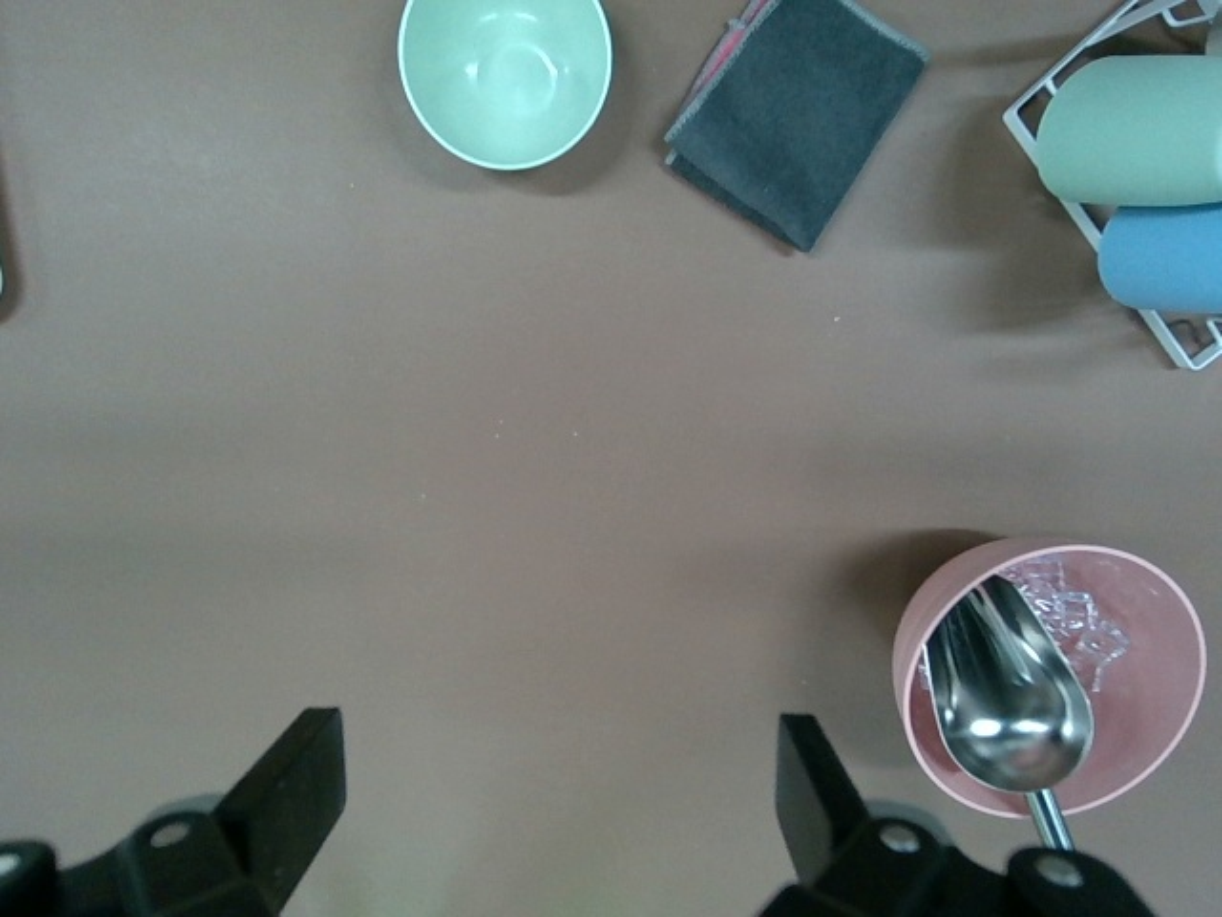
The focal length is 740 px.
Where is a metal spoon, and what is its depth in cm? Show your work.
Position in the image: (1012, 705)
Endpoints: (957, 763), (1077, 681)
Span in pixels = √((1077 − 957)² + (763 − 681)²) = 145 px
True span ≈ 9.5 cm
Depth = focal length × true span ÷ span in pixels = 740 × 9.5 ÷ 145 = 48.5 cm
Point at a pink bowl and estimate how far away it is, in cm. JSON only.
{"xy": [1148, 698], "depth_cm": 51.2}
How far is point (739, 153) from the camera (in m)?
0.461
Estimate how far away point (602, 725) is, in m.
0.580
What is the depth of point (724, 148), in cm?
45.9
